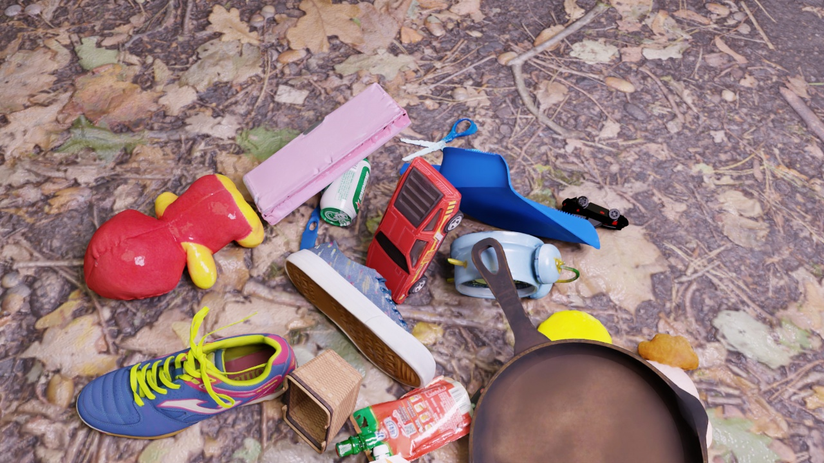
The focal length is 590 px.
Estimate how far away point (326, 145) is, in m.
0.769
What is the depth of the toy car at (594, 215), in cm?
80.7
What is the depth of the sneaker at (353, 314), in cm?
70.9
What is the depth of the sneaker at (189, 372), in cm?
65.3
